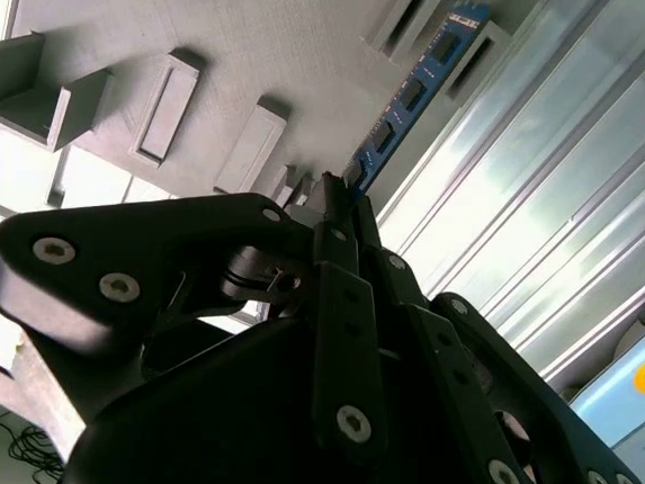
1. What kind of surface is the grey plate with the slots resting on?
A ribbed metal surface
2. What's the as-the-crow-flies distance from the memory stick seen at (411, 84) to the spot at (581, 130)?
Around 5.7 in.
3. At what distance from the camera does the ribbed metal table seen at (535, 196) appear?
I'd estimate 10.2 in.
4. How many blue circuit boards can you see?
There is one blue circuit board.
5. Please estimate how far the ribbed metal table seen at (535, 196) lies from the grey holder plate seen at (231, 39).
The distance is about 7.4 in.
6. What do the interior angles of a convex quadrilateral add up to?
They add up to 360 degrees.
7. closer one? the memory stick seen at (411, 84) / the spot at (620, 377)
The memory stick seen at (411, 84) sits closer.
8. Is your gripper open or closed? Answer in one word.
Closed
